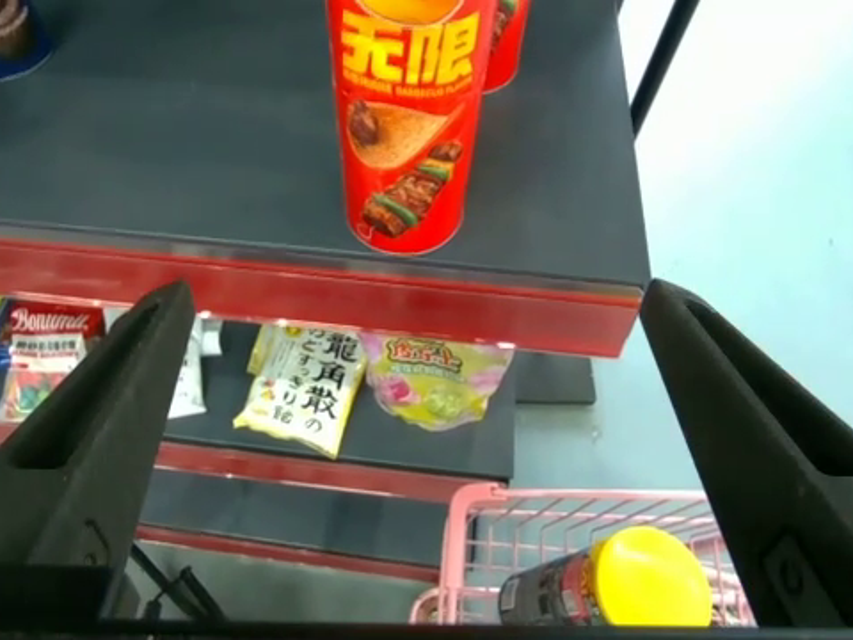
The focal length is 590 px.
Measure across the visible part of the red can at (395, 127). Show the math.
Physical span ≈ 5.5 cm
Endpoints: (340, 127), (475, 127)
Apparent span = 475 - 340 = 135 px
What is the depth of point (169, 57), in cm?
41.5
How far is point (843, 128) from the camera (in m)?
1.674
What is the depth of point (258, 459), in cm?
70.5
